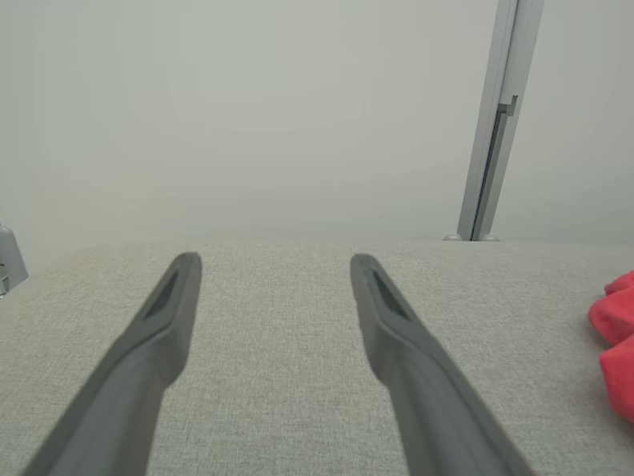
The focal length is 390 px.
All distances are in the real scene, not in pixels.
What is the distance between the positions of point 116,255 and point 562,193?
77.8 cm

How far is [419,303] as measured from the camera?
359 mm

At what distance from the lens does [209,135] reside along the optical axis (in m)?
0.731

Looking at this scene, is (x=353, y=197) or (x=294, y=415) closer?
(x=294, y=415)

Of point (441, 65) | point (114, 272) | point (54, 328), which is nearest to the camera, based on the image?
point (54, 328)

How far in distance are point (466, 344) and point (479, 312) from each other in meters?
0.049

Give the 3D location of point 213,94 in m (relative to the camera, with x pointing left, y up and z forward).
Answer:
(0.188, 0.259, 0.697)

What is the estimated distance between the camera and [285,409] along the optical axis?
0.838 feet

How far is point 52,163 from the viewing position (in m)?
0.764

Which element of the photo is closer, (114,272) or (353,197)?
(114,272)

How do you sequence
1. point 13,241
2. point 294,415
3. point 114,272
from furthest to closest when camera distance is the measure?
point 13,241, point 114,272, point 294,415

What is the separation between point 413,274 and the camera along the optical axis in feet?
1.342

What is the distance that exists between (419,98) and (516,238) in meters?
0.346

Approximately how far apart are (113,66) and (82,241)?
0.393 meters

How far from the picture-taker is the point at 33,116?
0.719 m

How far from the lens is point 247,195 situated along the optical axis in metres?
0.785

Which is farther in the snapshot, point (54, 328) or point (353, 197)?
point (353, 197)

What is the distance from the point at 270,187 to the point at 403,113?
0.280 metres

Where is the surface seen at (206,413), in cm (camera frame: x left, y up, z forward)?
(7.2, -11.5, 25.2)

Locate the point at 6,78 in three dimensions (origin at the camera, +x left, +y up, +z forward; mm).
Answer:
(586, 303, 686)

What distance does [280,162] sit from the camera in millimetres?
752

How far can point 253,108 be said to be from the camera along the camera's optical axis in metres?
0.708

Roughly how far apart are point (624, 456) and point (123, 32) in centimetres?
81.9
